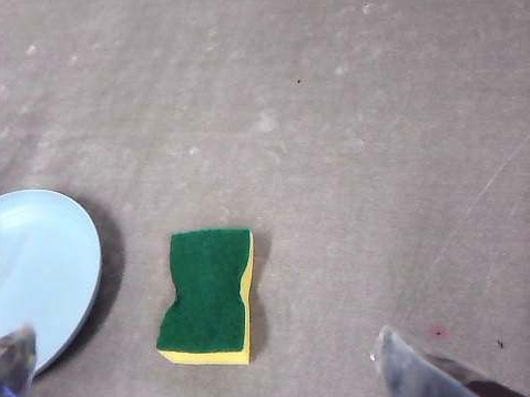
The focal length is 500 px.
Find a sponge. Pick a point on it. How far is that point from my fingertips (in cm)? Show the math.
Where the fingertips would meet: pixel (210, 341), depth ≈ 13.4 cm
Sponge: pixel (205, 329), depth ≈ 36.0 cm
Forward = object depth − fingertip depth = 36.0 − 13.4 = 22.6 cm
Right of the fingertips ≈ -0.3 cm
Down from the fingertips ≈ 3.6 cm
Total distance = √(forward² + right² + down²) = √(22.6² + (-0.3)² + 3.6²) = 22.9 cm
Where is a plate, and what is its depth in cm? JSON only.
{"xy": [22, 251], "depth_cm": 49.2}
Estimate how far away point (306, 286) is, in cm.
38.7
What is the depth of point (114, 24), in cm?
63.5
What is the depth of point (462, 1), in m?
0.474
